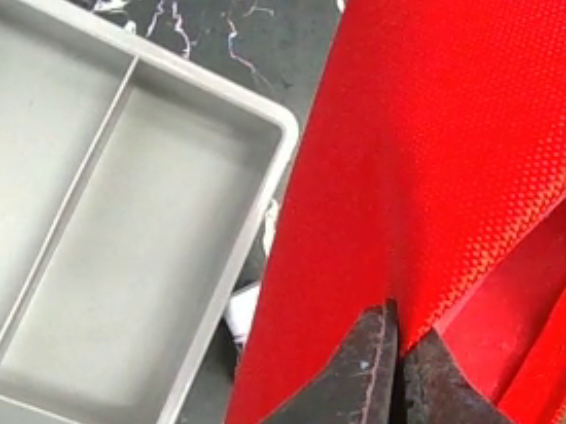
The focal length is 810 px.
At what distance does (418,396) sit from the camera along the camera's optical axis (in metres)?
0.10

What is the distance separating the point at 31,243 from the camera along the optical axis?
0.35m

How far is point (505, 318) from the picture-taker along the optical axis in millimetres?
193

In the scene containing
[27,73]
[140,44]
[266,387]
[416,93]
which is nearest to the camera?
[416,93]

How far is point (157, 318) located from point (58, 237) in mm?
53

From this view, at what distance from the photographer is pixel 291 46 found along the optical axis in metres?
0.38

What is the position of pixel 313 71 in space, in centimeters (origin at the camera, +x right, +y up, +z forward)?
(1.5, 6.6, 38.4)

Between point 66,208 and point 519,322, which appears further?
point 66,208

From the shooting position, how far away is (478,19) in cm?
14.8

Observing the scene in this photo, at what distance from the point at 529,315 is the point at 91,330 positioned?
213 millimetres

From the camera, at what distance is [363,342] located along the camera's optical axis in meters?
0.12

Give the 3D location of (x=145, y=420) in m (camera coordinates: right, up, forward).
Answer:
(-0.056, -0.086, 0.343)

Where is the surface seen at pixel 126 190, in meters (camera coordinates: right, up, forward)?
(-0.066, 0.009, 0.361)

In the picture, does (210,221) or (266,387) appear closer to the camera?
(266,387)

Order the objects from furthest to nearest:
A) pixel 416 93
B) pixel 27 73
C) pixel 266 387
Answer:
pixel 27 73 > pixel 266 387 > pixel 416 93

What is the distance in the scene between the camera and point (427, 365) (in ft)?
0.37

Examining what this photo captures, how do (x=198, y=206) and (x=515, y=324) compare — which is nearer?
(x=515, y=324)

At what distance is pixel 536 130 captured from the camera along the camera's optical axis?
0.13 metres

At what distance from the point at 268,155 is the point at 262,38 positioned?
0.06 metres

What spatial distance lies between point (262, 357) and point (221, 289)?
141 mm

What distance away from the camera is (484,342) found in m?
0.19

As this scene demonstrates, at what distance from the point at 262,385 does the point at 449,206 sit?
8.1cm

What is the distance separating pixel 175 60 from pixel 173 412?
0.14 m
